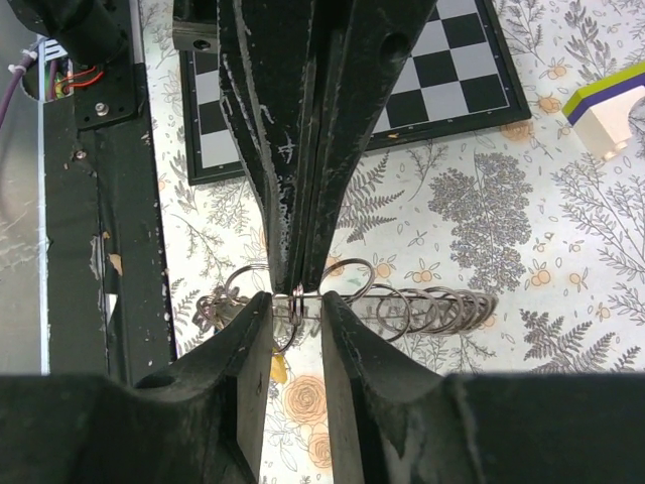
Let me know whether the spot at <19, 198> is farther from the camera than 1000mm. Reply YES or NO. NO.
Which of the two, the spot at <298, 150> or the spot at <202, 215>, is further from the camera? spot at <202, 215>
distance from the spot at <110, 153> to the green-purple-white block near <624, 97>, in millimetres? Just the number. 482
Which one is deeper in the image, the spot at <110, 153> or the green-purple-white block near <624, 97>? spot at <110, 153>
which is nearer, the spot at <606, 314> or the spot at <534, 90> spot at <606, 314>
What's the camera's distance to the spot at <530, 170>, in millimetres? Just the number. 401
